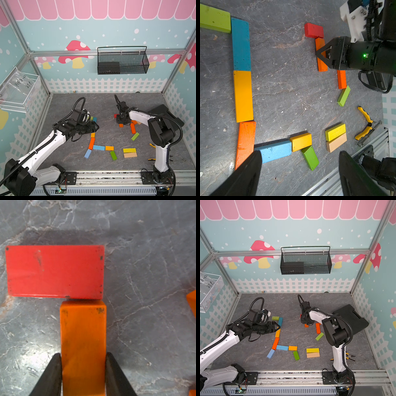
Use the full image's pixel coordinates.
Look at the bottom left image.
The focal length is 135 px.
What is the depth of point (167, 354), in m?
0.100
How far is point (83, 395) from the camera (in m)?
0.087
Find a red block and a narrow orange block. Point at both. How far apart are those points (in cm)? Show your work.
Red block: at (54, 271), depth ~ 8.4 cm
Narrow orange block: at (82, 329), depth ~ 8.3 cm
Offset in the image plane ~ 3.7 cm
Depth offset = 8.4 - 8.3 = 0.1 cm
Distance = sqrt(offset in the image plane**2 + depth offset**2) = sqrt(3.7**2 + 0.1**2) = 3.7 cm
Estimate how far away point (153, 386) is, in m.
0.104
